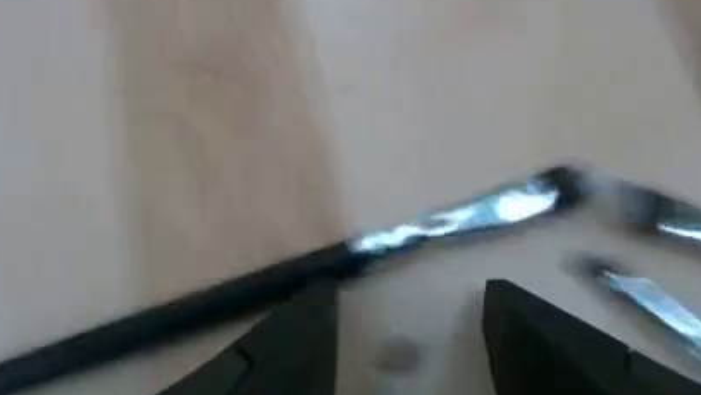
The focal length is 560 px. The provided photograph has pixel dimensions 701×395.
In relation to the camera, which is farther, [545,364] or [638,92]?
[638,92]

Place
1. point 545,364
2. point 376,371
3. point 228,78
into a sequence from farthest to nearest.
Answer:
point 228,78 → point 376,371 → point 545,364

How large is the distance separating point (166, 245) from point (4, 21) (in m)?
0.069

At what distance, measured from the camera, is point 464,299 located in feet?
0.355

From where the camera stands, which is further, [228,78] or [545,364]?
[228,78]

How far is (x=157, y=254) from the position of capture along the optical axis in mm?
113

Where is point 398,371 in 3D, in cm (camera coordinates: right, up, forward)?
(0.9, -3.3, 10.4)

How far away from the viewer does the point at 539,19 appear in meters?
0.127

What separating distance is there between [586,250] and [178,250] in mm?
81

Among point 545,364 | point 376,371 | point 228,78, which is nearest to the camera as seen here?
point 545,364

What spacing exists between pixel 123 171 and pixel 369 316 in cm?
6.0

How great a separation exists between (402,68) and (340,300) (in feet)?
0.172

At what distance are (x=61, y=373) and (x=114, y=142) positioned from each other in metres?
0.048

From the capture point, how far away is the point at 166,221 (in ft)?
0.377

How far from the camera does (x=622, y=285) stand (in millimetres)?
107

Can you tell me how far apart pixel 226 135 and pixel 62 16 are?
0.051 m

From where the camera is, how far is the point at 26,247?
114mm

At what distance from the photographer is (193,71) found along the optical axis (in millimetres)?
125

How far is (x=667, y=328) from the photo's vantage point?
105mm

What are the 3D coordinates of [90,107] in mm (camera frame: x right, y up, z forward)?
(-57, 20, 124)

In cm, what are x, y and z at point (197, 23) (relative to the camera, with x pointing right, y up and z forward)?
(-3.5, 4.0, 12.9)

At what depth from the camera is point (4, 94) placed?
0.125 meters
